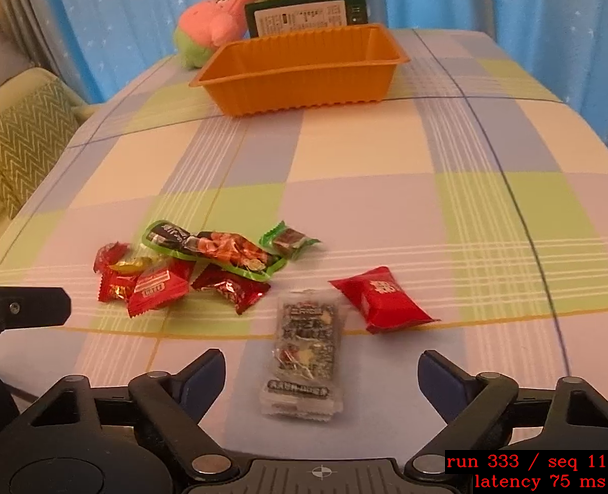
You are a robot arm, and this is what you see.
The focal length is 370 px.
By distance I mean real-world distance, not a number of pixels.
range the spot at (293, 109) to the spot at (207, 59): 313 millimeters
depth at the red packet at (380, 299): 227 millimeters
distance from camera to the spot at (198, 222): 356 millimeters
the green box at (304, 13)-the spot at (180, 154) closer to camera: the spot at (180, 154)
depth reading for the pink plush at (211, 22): 620 millimeters
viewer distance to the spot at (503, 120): 409 millimeters
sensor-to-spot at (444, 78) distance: 511 millimeters
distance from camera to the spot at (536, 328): 222 millimeters
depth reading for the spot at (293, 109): 488 millimeters
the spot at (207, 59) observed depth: 665 millimeters
